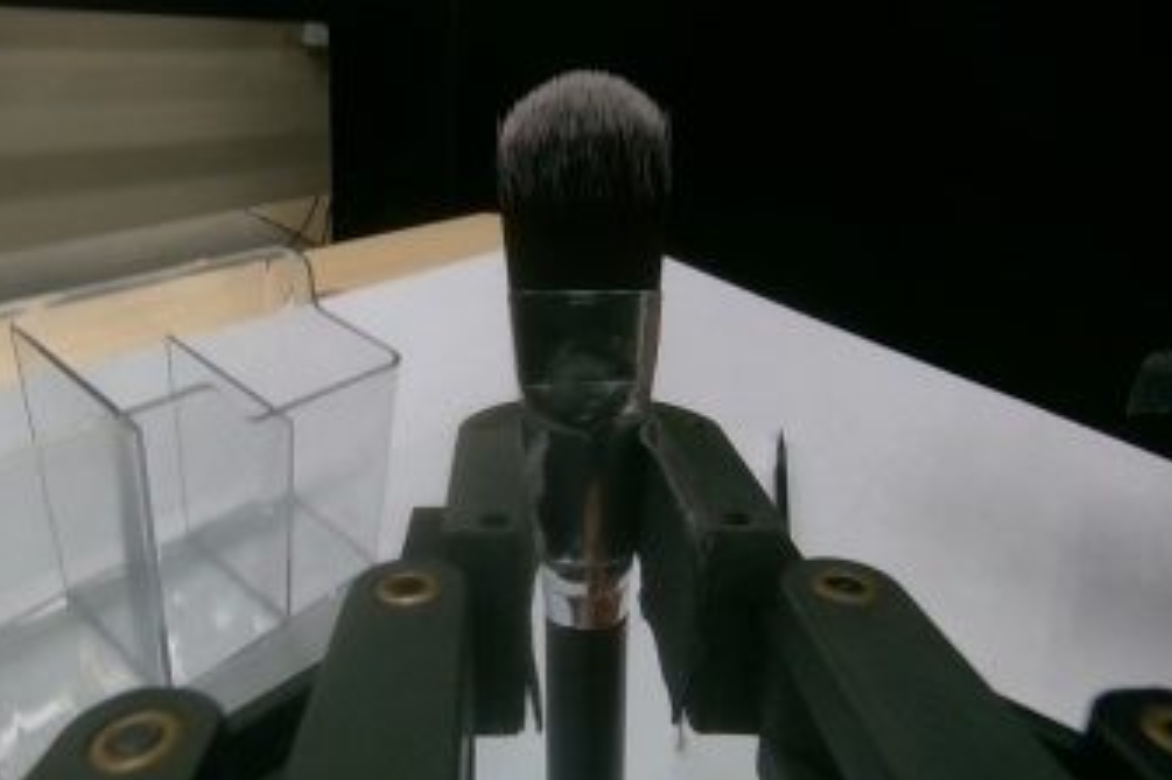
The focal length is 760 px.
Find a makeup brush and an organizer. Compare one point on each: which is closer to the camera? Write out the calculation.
Makeup brush: pixel (586, 134), depth ≈ 7.6 cm
Organizer: pixel (106, 445), depth ≈ 15.8 cm
Depths: 7.6 < 15.8
Answer: makeup brush
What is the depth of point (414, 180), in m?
1.488
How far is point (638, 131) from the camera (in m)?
0.076
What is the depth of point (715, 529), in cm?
7.1
